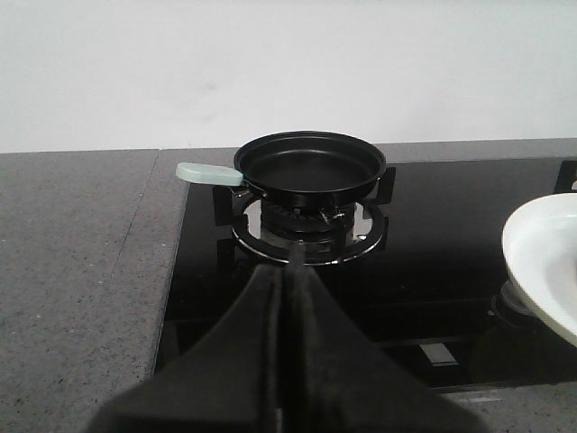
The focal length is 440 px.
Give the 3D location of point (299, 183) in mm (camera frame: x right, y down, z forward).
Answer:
(12, -14, 495)

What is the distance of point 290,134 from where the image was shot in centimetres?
55.6

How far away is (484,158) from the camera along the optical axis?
29.11 inches

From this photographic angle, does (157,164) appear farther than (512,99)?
No

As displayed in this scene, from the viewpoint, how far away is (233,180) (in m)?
0.415

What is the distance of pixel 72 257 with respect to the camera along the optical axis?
1.533ft

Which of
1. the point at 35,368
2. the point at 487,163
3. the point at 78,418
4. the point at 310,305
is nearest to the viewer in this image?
the point at 310,305

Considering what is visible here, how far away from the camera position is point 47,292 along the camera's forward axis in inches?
16.42

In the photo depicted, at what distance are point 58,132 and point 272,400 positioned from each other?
747 mm

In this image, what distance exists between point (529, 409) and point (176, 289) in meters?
0.303

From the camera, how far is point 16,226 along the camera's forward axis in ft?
1.705

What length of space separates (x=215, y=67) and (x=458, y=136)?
1.460 feet

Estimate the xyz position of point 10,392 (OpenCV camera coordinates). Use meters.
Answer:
(-0.200, 0.141, 0.319)

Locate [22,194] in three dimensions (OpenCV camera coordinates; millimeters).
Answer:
(-355, -3, 594)

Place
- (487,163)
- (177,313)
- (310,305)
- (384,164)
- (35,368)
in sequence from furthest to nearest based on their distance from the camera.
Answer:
(487,163), (384,164), (177,313), (35,368), (310,305)

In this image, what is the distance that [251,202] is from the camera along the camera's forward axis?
0.548 m

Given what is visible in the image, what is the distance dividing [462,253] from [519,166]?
30.9cm

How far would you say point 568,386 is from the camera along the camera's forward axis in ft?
1.088

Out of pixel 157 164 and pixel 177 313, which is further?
pixel 157 164

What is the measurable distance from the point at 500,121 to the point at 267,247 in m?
0.554

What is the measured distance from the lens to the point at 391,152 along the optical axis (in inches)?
29.95

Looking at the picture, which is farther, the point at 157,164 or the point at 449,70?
the point at 449,70
